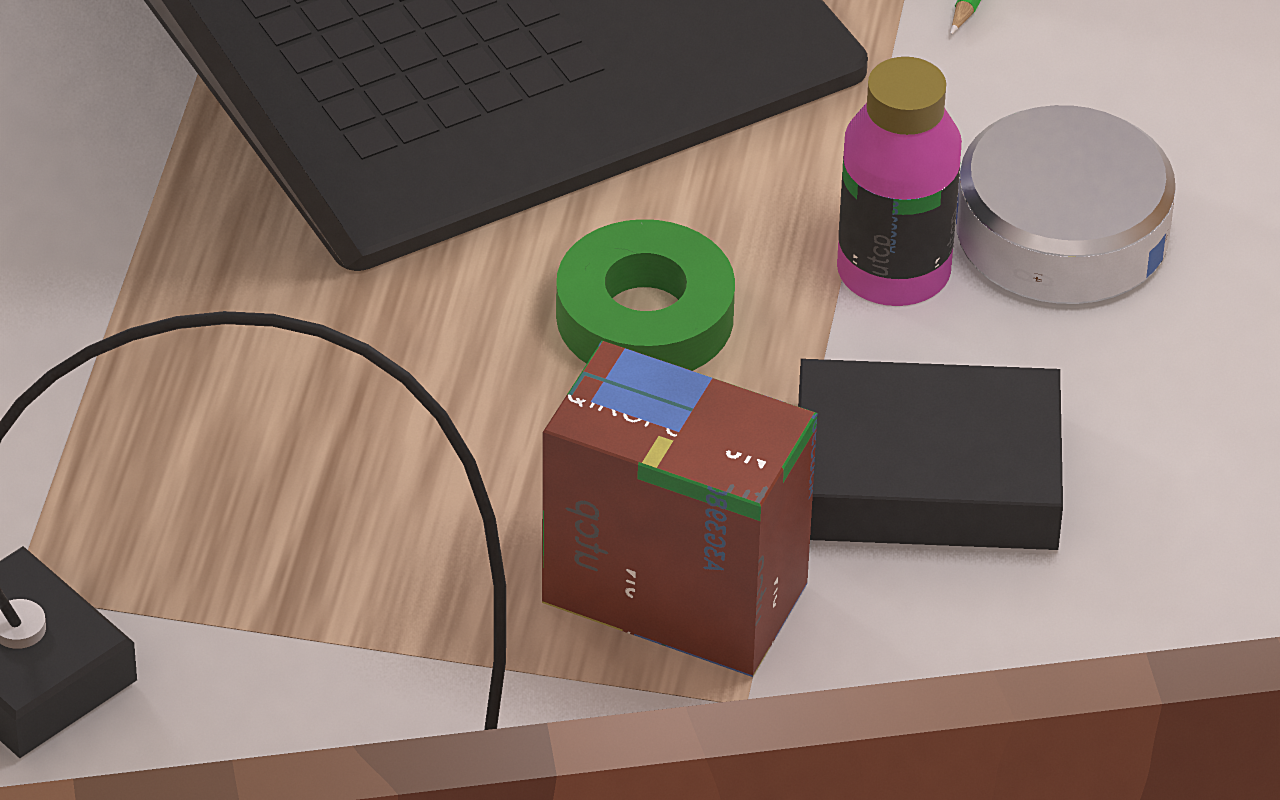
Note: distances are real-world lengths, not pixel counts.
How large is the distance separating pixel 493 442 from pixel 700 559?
144 millimetres

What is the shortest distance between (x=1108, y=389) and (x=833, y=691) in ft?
1.763

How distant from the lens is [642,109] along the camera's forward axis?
84.08 inches

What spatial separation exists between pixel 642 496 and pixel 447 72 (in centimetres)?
31.0

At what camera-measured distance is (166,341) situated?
2.058 meters

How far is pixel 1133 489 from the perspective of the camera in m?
2.012

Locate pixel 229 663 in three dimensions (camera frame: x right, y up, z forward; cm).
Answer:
(-15.1, -9.7, 194.5)

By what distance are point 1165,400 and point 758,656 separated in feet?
0.698

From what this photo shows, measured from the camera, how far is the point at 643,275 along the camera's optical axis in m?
2.078

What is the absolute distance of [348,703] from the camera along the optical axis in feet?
6.340

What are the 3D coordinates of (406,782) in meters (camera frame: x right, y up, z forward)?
(-0.067, -0.109, 1.508)

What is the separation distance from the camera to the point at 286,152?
2016mm

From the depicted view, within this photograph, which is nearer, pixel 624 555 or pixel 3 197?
pixel 624 555

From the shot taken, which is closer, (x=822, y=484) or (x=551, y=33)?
(x=822, y=484)

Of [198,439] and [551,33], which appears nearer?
[198,439]

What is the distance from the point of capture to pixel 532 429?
202.8cm

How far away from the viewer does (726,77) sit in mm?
2150

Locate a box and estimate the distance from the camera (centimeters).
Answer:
[935,453], 198.8 centimeters
